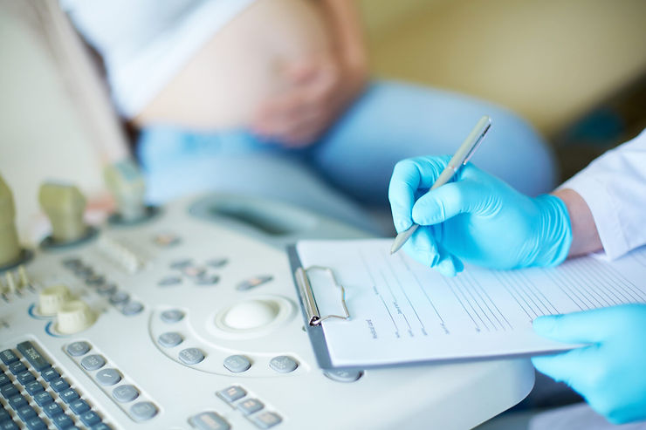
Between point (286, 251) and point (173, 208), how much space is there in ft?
0.74

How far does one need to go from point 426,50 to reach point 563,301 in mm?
1205

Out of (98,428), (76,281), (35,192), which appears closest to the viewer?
(98,428)

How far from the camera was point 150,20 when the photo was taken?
83cm

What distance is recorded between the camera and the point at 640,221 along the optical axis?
451mm

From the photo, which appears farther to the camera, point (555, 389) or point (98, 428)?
point (555, 389)

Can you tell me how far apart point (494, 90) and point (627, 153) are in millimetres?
1007

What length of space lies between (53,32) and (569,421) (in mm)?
847

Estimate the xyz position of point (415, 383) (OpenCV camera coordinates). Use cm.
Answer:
(6, 10, 32)

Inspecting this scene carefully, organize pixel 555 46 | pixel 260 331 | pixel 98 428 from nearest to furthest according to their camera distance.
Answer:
pixel 98 428, pixel 260 331, pixel 555 46

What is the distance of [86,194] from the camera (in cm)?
86

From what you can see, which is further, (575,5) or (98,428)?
(575,5)

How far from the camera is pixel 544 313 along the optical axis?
36cm

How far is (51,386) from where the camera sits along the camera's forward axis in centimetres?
34

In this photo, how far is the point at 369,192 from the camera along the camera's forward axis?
3.08 ft

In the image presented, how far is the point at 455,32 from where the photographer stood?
144cm

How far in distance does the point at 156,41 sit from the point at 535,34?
102 cm

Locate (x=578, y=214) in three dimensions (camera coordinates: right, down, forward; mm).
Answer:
(226, -1, 464)

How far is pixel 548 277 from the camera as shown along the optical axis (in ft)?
1.36

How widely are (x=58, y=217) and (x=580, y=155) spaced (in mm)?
1335

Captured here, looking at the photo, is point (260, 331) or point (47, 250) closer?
point (260, 331)

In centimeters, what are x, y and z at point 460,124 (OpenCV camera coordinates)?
(22, -15, 85)

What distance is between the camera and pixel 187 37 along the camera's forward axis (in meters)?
0.85
